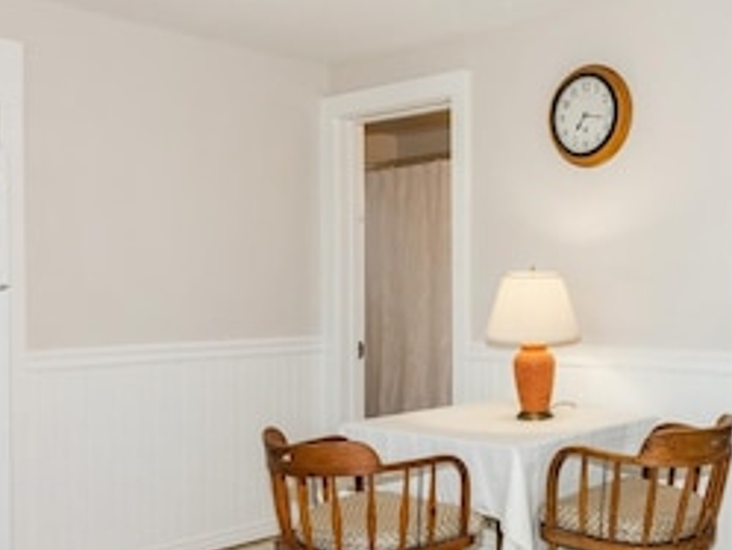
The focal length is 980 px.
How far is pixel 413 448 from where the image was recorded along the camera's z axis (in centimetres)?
321

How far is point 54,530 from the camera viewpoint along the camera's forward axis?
13.7 ft

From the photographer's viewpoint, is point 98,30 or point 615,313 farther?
point 98,30

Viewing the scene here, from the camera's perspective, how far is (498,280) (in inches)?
165

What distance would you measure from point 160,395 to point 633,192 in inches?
87.9

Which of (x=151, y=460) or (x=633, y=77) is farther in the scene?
(x=151, y=460)

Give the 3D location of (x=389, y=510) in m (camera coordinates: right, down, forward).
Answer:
(0.08, 0.71, 2.99)

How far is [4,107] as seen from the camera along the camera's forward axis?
162 inches

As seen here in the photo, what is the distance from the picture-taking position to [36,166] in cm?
418

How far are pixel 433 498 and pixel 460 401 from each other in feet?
4.96

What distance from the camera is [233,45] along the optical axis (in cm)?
476

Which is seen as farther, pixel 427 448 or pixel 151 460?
pixel 151 460

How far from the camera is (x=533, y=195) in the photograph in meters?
4.03

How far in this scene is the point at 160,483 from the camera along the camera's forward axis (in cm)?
449

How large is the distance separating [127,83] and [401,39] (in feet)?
3.81

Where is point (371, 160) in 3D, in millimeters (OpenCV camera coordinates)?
(77, -768, 6768)

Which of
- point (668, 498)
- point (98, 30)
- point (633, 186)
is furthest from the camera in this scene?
point (98, 30)

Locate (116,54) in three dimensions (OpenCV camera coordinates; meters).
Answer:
(-0.99, -0.91, 4.42)

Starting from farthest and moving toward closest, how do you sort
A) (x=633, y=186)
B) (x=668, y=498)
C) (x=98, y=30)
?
1. (x=98, y=30)
2. (x=633, y=186)
3. (x=668, y=498)

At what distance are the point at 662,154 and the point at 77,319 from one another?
2.43 meters

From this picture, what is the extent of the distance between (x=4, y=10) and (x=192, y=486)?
6.81ft

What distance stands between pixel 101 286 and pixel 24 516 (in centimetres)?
94

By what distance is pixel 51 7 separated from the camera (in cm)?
424
